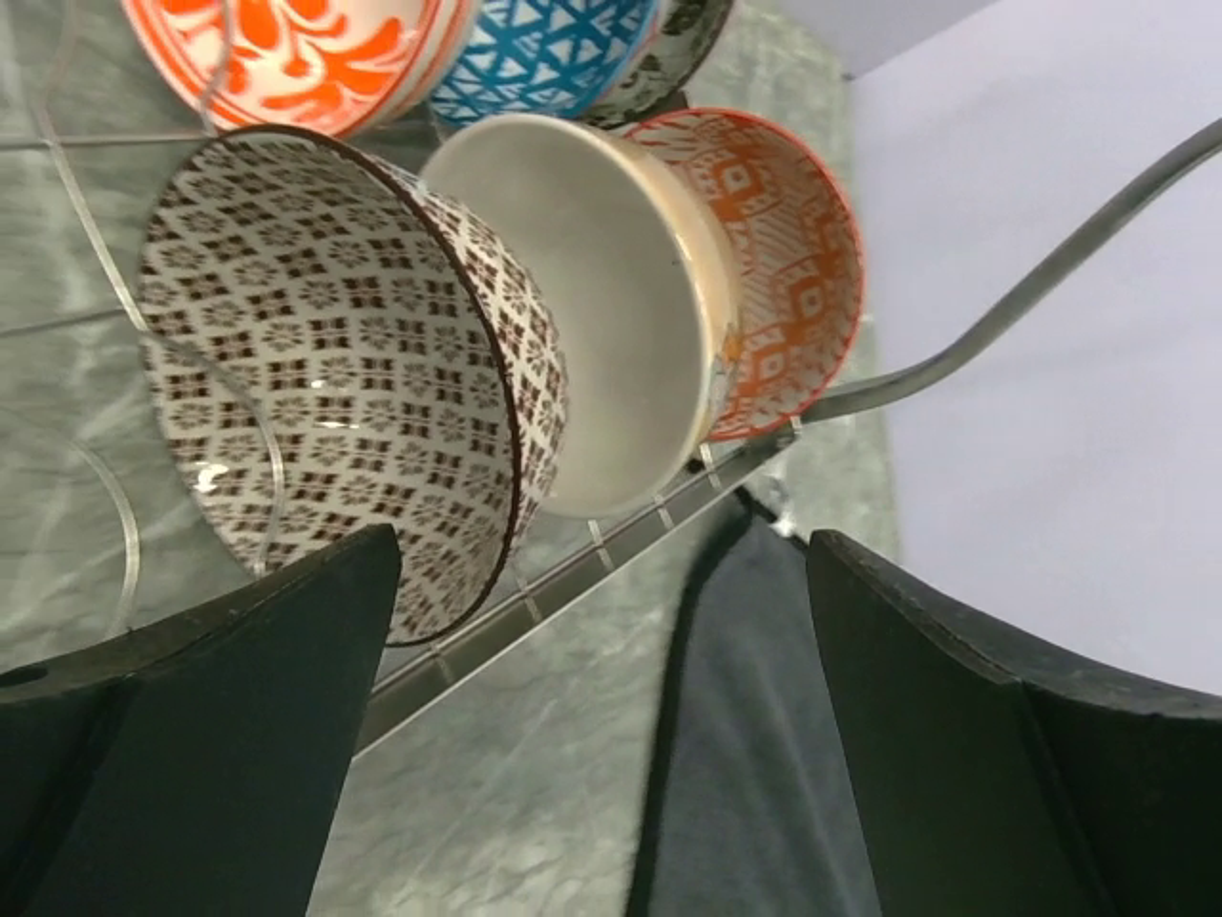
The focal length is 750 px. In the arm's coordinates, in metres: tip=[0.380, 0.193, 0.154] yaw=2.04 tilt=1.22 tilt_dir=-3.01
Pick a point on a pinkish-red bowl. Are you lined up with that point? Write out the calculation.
Pinkish-red bowl: at (783, 268)
Going straight down, the gripper lands at: (476, 561)
Gap right in the image ≈ 0.128 m
Gap up in the image ≈ 0.119 m
Image right, in the arm's axes = (cos(yaw), sin(yaw)) = (cos(2.04), sin(2.04)) = (-0.452, 0.892)
Image up, in the arm's axes = (-sin(yaw), cos(yaw)) = (-0.892, -0.452)
Move = gap right × image right + gap up × image up = 0.128 × (-0.452, 0.892) + 0.119 × (-0.892, -0.452) = (-0.164, 0.060) m
New position = tip + move = (0.380, 0.193) + (-0.164, 0.060) = (0.216, 0.253) m
Distance to move = √((-0.164)² + 0.060²) = 0.175 m
Lined up (within 0.02 m)? 0.175 ≥ 0.02, so no
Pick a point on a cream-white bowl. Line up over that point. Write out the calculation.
Cream-white bowl: at (594, 325)
Going straight down, the gripper lands at: (476, 561)
Gap right in the image ≈ 0.034 m
Gap up in the image ≈ 0.069 m
Image right, in the arm's axes = (cos(yaw), sin(yaw)) = (cos(2.04), sin(2.04)) = (-0.452, 0.892)
Image up, in the arm's axes = (-sin(yaw), cos(yaw)) = (-0.892, -0.452)
Move = gap right × image right + gap up × image up = 0.034 × (-0.452, 0.892) + 0.069 × (-0.892, -0.452) = (-0.077, -0.001) m
New position = tip + move = (0.380, 0.193) + (-0.077, -0.001) = (0.303, 0.192) m
Distance to move = √((-0.077)² + (-0.001)²) = 0.077 m
Already lined up (within 0.02 m)? 0.077 ≥ 0.02, so no
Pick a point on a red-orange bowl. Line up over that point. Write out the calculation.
Red-orange bowl: at (308, 46)
Going straight down, the gripper lands at: (476, 561)
Gap right in the image ≈ -0.039 m
Gap up in the image ≈ 0.155 m
Image right, in the arm's axes = (cos(yaw), sin(yaw)) = (cos(2.04), sin(2.04)) = (-0.452, 0.892)
Image up, in the arm's axes = (-sin(yaw), cos(yaw)) = (-0.892, -0.452)
Move = gap right × image right + gap up × image up = -0.039 × (-0.452, 0.892) + 0.155 × (-0.892, -0.452) = (-0.121, -0.105) m
New position = tip + move = (0.380, 0.193) + (-0.121, -0.105) = (0.259, 0.088) m
Distance to move = √((-0.121)² + (-0.105)²) = 0.160 m
Already lined up (within 0.02 m)? 0.160 ≥ 0.02, so no
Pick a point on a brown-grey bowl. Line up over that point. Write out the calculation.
Brown-grey bowl: at (346, 365)
Going straight down, the gripper lands at: (476, 561)
Gap right in the image ≈ -0.020 m
Gap up in the image ≈ 0.056 m
Image right, in the arm's axes = (cos(yaw), sin(yaw)) = (cos(2.04), sin(2.04)) = (-0.452, 0.892)
Image up, in the arm's axes = (-sin(yaw), cos(yaw)) = (-0.892, -0.452)
Move = gap right × image right + gap up × image up = -0.020 × (-0.452, 0.892) + 0.056 × (-0.892, -0.452) = (-0.041, -0.043) m
New position = tip + move = (0.380, 0.193) + (-0.041, -0.043) = (0.339, 0.150) m
Distance to move = √((-0.041)² + (-0.043)²) = 0.059 m
Already lined up (within 0.02 m)? 0.059 ≥ 0.02, so no
